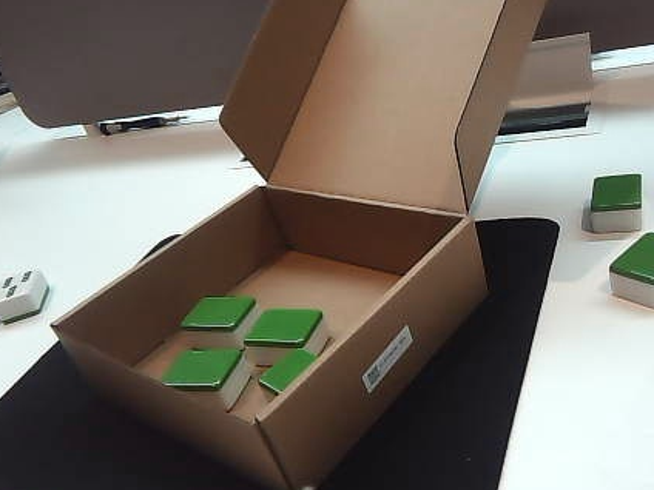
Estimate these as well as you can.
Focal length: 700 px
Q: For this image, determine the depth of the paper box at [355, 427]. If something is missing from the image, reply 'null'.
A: The photo places the paper box at [355, 427] at a depth of 37.3 centimetres.
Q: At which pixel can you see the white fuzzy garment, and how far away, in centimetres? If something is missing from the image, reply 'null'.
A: null
